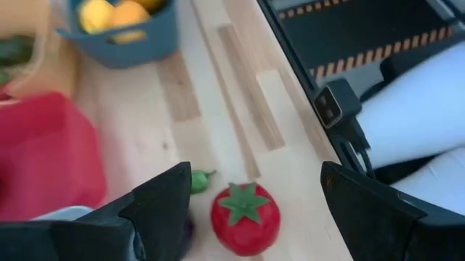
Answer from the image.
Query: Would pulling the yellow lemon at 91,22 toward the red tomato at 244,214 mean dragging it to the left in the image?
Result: no
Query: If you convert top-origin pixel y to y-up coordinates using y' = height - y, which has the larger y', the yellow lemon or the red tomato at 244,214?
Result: the yellow lemon
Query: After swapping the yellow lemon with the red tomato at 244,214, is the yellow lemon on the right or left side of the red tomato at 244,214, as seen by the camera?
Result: right
